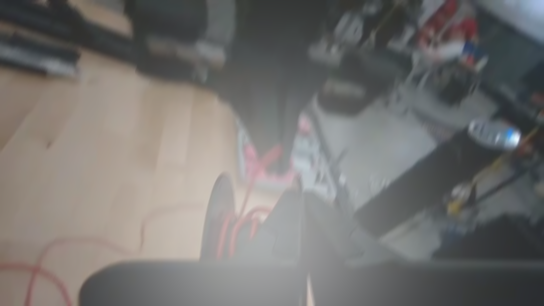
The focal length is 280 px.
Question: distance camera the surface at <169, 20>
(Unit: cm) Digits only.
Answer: 16

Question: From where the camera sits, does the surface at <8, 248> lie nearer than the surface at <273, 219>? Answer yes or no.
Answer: no

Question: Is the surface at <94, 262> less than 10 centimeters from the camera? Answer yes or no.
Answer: no

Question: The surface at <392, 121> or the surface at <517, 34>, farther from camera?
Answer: surface at <517, 34>

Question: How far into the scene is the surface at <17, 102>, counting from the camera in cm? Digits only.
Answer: 37

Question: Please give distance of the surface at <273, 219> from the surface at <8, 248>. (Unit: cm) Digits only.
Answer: 34

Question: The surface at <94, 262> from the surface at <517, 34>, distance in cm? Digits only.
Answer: 557

